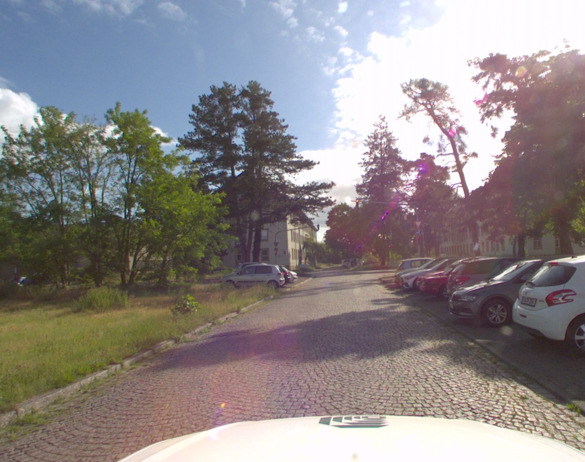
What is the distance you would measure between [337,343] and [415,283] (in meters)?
10.8

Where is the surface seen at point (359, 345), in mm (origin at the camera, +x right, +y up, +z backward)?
(1241, -2012, -7147)

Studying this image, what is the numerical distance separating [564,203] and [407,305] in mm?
14340

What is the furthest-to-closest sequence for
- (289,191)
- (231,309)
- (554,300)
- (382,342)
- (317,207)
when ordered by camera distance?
1. (317,207)
2. (289,191)
3. (231,309)
4. (382,342)
5. (554,300)

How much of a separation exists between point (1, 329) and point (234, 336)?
22.9 feet

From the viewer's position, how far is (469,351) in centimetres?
628

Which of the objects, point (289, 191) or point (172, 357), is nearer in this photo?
point (172, 357)

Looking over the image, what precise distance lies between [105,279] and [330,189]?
2805 centimetres

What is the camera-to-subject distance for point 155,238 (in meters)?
21.9

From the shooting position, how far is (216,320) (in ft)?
37.8

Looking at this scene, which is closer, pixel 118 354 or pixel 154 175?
pixel 118 354

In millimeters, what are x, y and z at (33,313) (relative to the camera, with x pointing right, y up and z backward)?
(-8743, -2857, -15353)

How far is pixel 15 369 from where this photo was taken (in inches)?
241

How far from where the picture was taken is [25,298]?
68.1 ft

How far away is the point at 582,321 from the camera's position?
547 cm

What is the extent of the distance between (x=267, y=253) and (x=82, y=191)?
53.5 metres

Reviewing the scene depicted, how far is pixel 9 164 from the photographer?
851 inches

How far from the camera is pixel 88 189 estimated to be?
23419 millimetres

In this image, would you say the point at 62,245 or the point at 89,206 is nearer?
the point at 62,245

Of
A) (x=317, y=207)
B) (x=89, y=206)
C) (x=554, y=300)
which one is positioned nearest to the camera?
(x=554, y=300)

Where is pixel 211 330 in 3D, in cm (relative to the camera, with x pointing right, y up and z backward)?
(-191, -244, -1036)

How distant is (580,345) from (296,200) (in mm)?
40633

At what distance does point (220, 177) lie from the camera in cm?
4450
